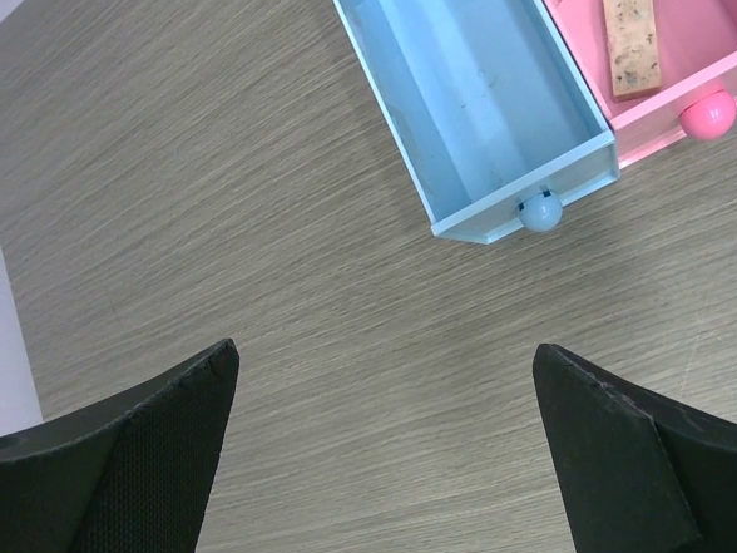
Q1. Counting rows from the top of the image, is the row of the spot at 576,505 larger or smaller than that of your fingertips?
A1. The row number is larger for the spot at 576,505.

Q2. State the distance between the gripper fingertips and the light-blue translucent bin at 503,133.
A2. About 158 mm.

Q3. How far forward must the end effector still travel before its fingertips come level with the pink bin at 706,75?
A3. The pink bin at 706,75: 74 mm.

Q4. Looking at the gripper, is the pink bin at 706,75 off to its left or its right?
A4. Right, as far as I can tell.

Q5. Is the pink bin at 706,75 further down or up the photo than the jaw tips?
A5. In the photo, the pink bin at 706,75 appears further up.

